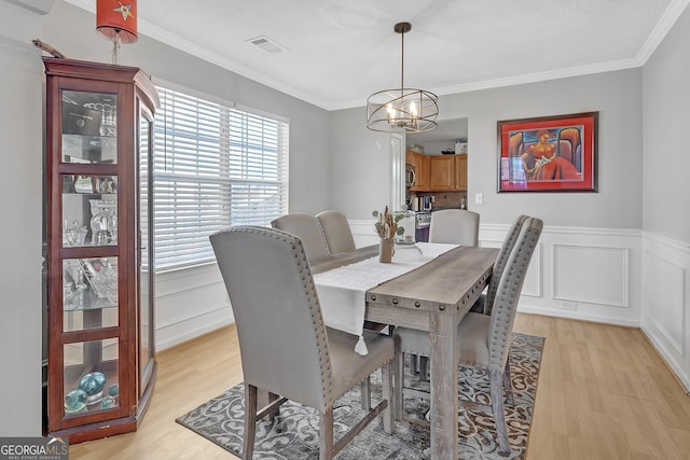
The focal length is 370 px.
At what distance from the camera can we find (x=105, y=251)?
6.18 feet

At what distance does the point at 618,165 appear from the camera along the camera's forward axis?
11.6ft

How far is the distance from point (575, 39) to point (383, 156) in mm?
2340

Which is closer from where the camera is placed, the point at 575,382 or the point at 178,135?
the point at 575,382

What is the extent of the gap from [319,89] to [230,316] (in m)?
2.76

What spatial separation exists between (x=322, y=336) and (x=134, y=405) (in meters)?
1.27

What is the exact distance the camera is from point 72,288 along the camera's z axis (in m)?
1.87

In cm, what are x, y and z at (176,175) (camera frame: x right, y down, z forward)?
(-139, -45, 305)

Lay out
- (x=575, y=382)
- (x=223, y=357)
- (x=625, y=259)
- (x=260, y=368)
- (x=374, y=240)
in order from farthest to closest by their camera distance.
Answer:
(x=374, y=240) > (x=625, y=259) > (x=223, y=357) > (x=575, y=382) > (x=260, y=368)

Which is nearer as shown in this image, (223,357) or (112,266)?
(112,266)

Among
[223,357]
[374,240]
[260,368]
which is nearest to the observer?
[260,368]

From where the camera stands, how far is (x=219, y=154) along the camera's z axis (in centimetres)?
344

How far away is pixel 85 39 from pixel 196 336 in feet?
7.83

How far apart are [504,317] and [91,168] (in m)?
2.13

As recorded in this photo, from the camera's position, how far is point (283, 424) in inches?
76.9

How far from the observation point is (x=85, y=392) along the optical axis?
1.89 metres

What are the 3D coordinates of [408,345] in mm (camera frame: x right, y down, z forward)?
(327, 598, 1913)

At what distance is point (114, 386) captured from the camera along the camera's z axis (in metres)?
1.94

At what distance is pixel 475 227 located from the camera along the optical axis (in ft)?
11.3

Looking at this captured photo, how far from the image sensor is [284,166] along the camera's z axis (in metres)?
4.27

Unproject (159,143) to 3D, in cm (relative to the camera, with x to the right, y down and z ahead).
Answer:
(-146, -68, 290)

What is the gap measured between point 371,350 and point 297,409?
0.75 meters

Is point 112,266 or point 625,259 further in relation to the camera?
point 625,259
